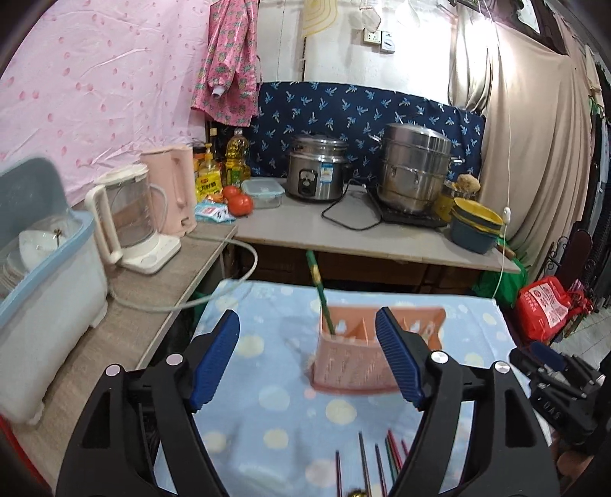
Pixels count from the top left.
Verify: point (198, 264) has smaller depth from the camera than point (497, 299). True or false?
true
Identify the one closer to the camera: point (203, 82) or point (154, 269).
point (154, 269)
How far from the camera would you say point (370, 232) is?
0.762 metres
